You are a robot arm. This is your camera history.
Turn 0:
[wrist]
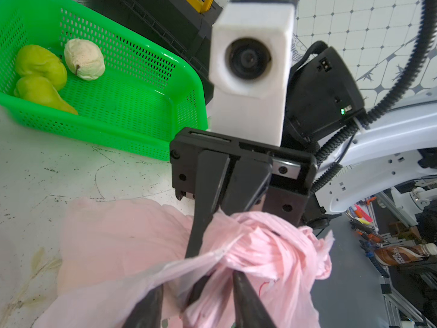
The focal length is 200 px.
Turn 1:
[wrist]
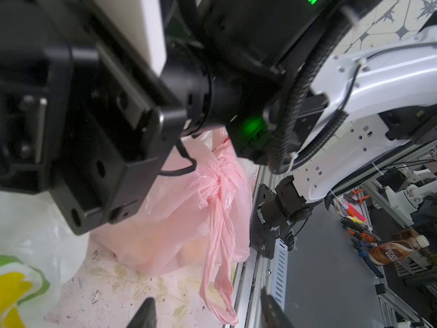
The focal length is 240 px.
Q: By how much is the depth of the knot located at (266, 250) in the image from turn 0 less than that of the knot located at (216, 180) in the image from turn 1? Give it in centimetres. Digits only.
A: 18.4
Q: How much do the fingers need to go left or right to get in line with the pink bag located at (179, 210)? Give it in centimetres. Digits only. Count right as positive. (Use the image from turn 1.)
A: -3.4
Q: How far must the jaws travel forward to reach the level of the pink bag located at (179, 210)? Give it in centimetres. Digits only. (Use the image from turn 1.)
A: 16.8
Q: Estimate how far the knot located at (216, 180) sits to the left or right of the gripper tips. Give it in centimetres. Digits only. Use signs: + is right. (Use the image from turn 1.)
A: 0.9
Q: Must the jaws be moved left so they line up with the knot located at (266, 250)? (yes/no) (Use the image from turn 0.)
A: No.
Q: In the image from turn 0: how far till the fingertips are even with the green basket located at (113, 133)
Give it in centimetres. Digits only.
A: 24.4
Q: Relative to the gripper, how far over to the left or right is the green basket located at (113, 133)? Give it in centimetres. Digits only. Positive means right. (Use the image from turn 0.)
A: -13.2
